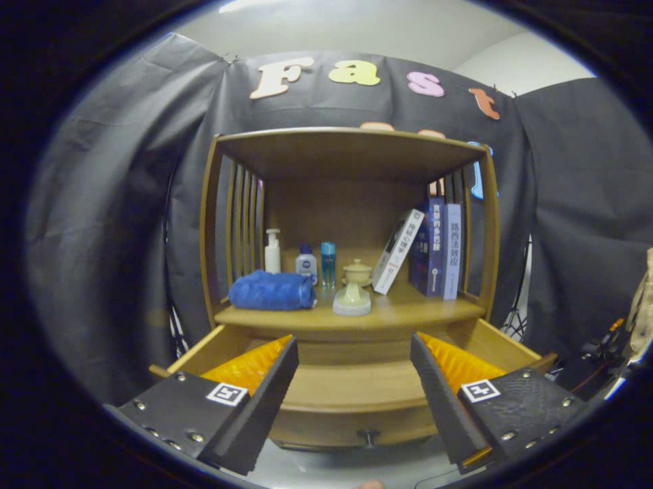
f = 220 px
the rolled blue towel @ (x=271, y=291) further than 0.3 meters from cam
(1) No
(2) Yes
2

Estimate depth: the pale ceramic lidded pot @ (x=353, y=291).
(1) 0.73 meters
(2) 0.41 meters
2

Of the two, the small white bottle @ (x=306, y=263) and the spot at (x=534, y=319), which is closest to the camera?
(1) the small white bottle @ (x=306, y=263)
(2) the spot at (x=534, y=319)
1

Which is at a greater distance from the camera, the white pump bottle @ (x=272, y=250) or the countertop @ (x=392, y=314)?
(1) the white pump bottle
(2) the countertop
1

Can you tell if the spot at (x=434, y=171) is closer to the camera than the spot at (x=490, y=181)?
(1) No
(2) Yes
1

For the log: distance between the pale ceramic lidded pot @ (x=353, y=291) and the small white bottle @ (x=306, y=263)?
(1) 0.13 meters
(2) 0.08 meters
(3) 0.04 meters
(4) 0.24 meters
4

The shelf roof @ (x=352, y=145) or the spot at (x=530, y=348), which one's closer?
(1) the shelf roof @ (x=352, y=145)
(2) the spot at (x=530, y=348)
1

Which is nearer to the camera, would you say: the spot at (x=412, y=174) or the spot at (x=288, y=147)?
(1) the spot at (x=412, y=174)
(2) the spot at (x=288, y=147)
2

